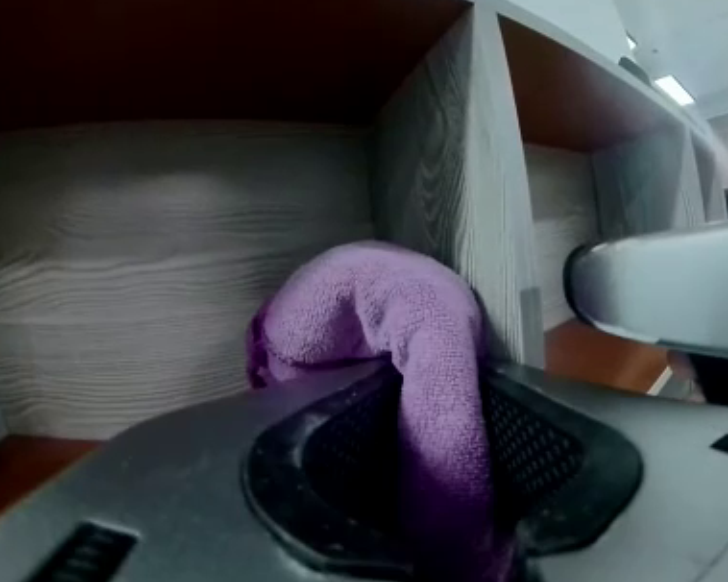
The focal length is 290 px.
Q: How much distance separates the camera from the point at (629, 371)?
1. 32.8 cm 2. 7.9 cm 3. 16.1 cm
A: 3.
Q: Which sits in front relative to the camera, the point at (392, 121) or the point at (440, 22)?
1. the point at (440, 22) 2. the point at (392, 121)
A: 1.
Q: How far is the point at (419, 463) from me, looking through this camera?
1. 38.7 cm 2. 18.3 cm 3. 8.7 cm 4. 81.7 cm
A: 3.
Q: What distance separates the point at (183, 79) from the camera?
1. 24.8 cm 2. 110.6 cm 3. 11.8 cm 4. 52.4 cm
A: 3.
